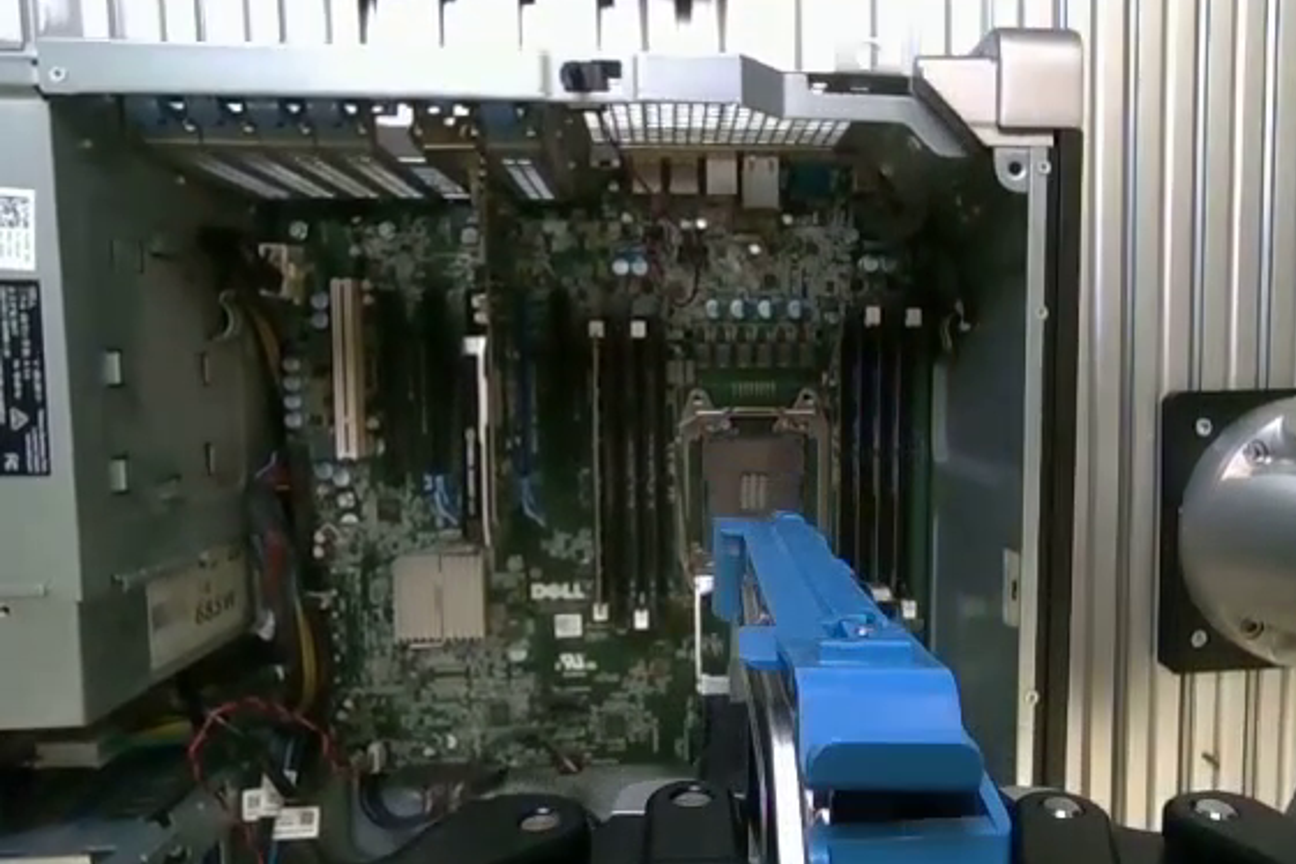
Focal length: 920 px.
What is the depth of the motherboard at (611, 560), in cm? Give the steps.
Real span ≈ 28.5 cm
Endpoints: (596, 206), (621, 760)
Span in the image = √((621 - 596)² + (760 - 206)²) = 555 px
Depth = focal length · real span / span in the image = 920 · 28.5 / 555 = 47.2 cm
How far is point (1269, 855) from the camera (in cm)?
10.1
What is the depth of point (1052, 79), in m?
0.32
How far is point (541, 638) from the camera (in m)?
0.47
